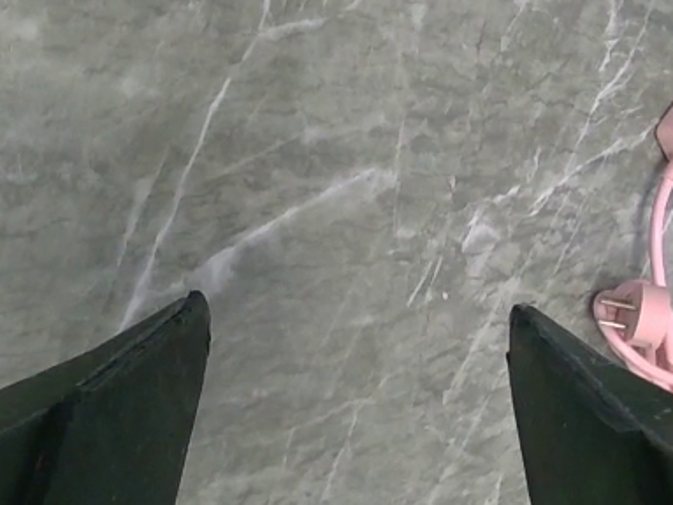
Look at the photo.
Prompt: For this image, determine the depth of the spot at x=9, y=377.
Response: 25.4 cm, roughly.

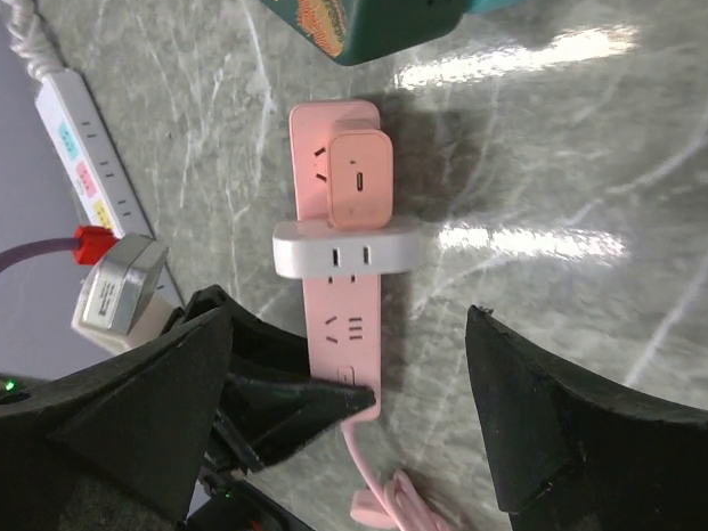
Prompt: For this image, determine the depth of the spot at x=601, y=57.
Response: 16.3 cm, roughly.

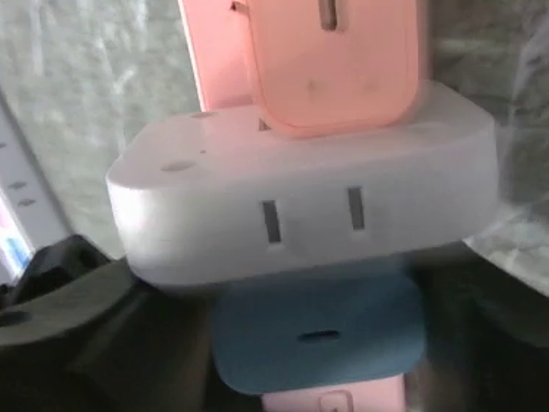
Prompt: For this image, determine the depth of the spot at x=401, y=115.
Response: 9.3 cm, roughly.

